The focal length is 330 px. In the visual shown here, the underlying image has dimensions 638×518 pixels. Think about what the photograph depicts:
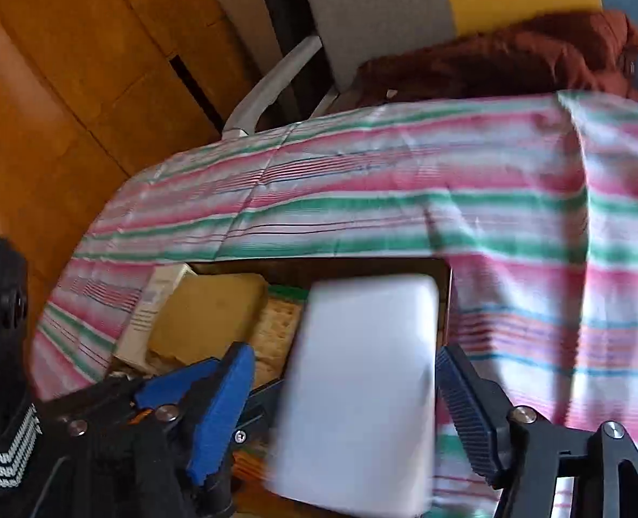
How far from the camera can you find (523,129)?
242 millimetres

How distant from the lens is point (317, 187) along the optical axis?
1.041ft

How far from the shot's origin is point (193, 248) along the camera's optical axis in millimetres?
364

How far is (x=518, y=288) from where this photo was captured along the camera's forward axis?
0.18 m

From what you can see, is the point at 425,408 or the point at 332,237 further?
the point at 332,237

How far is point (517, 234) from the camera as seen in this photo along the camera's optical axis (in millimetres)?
198

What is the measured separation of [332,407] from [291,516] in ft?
0.36

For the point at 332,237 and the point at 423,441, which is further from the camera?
the point at 332,237

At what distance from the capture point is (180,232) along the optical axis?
15.74 inches

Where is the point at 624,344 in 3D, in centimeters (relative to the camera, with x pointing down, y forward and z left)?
(5.0, 12.4, -17.2)

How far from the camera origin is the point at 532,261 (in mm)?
183

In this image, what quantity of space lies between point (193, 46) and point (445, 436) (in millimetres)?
1272

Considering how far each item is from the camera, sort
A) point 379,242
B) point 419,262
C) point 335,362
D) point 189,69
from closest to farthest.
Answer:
point 335,362
point 419,262
point 379,242
point 189,69

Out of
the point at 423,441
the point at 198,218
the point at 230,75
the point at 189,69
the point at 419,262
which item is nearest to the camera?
the point at 423,441

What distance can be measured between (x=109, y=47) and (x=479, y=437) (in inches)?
44.46

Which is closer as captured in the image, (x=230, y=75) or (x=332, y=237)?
(x=332, y=237)

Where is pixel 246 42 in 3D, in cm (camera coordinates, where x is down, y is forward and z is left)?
(-88.3, 112.8, 31.5)

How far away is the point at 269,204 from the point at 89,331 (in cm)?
32.5

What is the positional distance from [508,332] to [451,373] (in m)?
0.09

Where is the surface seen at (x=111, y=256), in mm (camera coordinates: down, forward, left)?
(-4, 478, 349)

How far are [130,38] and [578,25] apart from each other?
3.747ft

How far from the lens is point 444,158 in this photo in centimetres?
26.7

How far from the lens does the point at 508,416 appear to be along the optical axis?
0.07m
